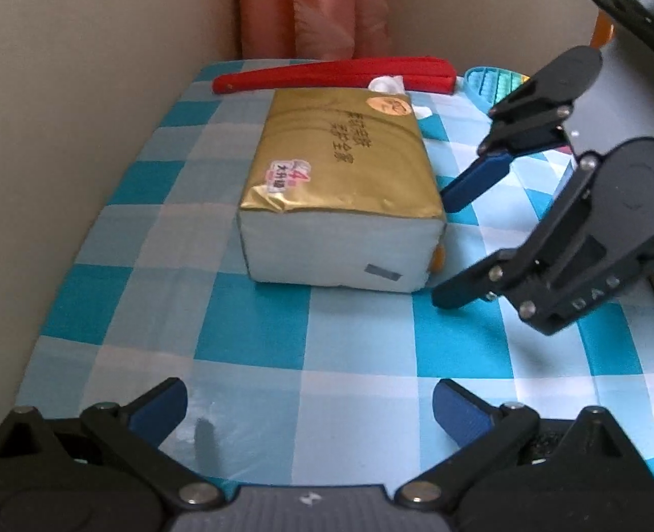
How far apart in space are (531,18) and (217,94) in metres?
1.055

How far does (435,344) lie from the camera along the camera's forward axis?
0.192m

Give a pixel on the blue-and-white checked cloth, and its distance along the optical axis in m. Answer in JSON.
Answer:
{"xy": [259, 326], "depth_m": 0.195}

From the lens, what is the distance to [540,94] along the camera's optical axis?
16.4cm

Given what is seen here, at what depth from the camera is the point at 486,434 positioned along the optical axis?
0.251 ft

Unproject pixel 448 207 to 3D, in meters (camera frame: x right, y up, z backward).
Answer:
(0.078, 0.038, -0.233)

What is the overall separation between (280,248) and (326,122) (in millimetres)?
82

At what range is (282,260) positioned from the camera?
7.59 inches

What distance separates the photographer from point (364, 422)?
163 millimetres

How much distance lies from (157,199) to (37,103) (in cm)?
11.9

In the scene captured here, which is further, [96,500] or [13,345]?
[13,345]

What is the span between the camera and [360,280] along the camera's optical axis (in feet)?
0.667

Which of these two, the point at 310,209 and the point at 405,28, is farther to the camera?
the point at 405,28

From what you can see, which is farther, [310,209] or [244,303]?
[244,303]

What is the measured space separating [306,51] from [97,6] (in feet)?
1.201

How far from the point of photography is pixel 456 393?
11.7 cm

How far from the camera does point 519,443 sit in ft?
0.245

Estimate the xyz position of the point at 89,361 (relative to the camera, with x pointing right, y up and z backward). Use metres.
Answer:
(-0.131, -0.051, -0.173)
